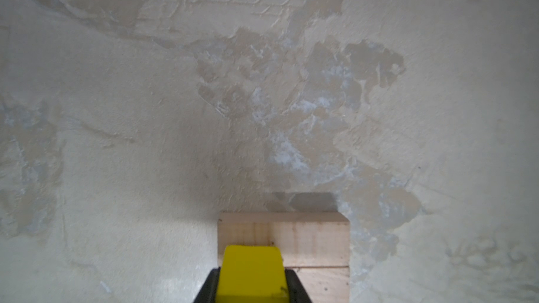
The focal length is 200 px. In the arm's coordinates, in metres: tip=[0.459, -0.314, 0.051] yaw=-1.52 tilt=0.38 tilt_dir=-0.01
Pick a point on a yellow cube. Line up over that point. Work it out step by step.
Yellow cube: pixel (251, 299)
Going straight down, the gripper lands at: (251, 263)
Error right in the picture ~ 0.000 m
Error up in the picture ~ -0.001 m
Picture right, in the arm's axes = (cos(yaw), sin(yaw)) = (cos(-1.52), sin(-1.52)) = (0.051, -0.999)
Picture up, in the arm's axes = (-sin(yaw), cos(yaw)) = (0.999, 0.051)
Move = error right * picture right + error up * picture up = 0.000 * (0.051, -0.999) + (-0.001) * (0.999, 0.051) = (-0.001, 0.000) m
Target = tip + move = (0.459, -0.314) + (-0.001, 0.000) = (0.458, -0.314) m
Distance to move = sqrt((-0.001)**2 + 0.000**2) = 0.001 m
Lined up to begin with (within 0.02 m)? 0.001 < 0.02, so yes
